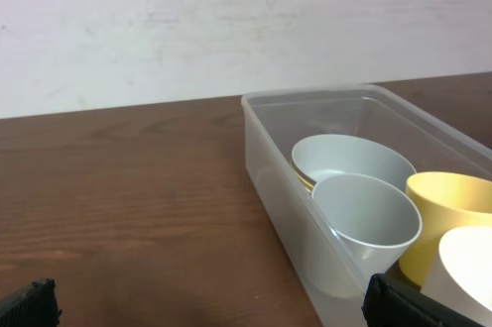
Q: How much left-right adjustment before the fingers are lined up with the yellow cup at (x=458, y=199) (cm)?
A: right: 21.0 cm
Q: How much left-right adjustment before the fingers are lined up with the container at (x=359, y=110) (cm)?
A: right: 19.7 cm
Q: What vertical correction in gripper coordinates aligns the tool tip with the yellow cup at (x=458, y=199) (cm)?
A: down: 5.9 cm
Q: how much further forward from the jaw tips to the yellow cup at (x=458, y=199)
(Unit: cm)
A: 15.9 cm
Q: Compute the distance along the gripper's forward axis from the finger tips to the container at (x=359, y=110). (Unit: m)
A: 0.335 m
